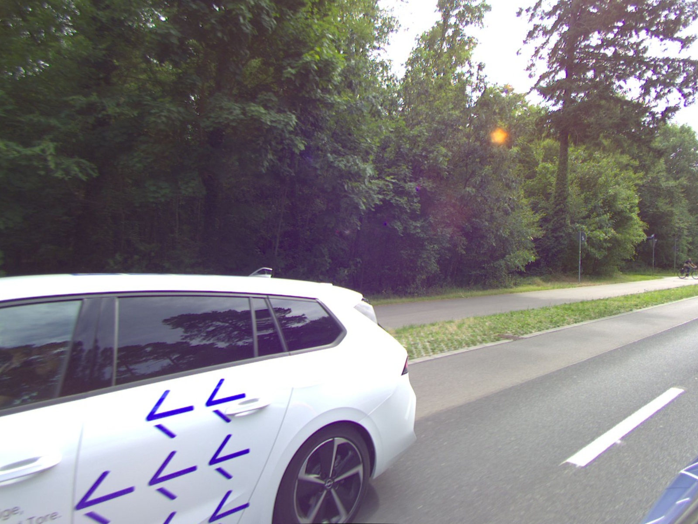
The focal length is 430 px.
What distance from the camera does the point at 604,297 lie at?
16.8 metres

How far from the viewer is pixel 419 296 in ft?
51.0

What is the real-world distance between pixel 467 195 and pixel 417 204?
208cm

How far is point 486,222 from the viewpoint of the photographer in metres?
17.6

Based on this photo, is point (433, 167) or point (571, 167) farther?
point (571, 167)

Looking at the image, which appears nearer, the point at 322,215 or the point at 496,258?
the point at 322,215

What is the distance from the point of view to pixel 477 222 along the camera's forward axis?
18756 mm

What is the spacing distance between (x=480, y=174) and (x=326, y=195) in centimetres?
666

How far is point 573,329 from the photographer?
974 centimetres

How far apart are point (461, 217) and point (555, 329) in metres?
8.44

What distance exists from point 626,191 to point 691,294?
14.8 metres

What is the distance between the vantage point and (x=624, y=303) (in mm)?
14874

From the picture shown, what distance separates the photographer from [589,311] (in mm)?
12668

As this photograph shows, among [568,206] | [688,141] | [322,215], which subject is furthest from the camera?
[688,141]

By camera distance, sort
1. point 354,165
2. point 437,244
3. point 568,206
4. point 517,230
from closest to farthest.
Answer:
1. point 354,165
2. point 437,244
3. point 517,230
4. point 568,206

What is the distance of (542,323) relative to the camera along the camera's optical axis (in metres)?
10.4

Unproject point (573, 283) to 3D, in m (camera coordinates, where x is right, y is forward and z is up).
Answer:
(12.23, 23.68, -1.11)

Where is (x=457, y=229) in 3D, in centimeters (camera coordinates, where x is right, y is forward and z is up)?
(484, 1936, 137)

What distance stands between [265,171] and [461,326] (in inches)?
277

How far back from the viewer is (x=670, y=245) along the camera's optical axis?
153ft

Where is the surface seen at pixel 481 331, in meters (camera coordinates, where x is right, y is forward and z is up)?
(2.78, 9.13, -1.40)

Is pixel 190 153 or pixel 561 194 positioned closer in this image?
pixel 190 153

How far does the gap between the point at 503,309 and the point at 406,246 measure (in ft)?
13.8
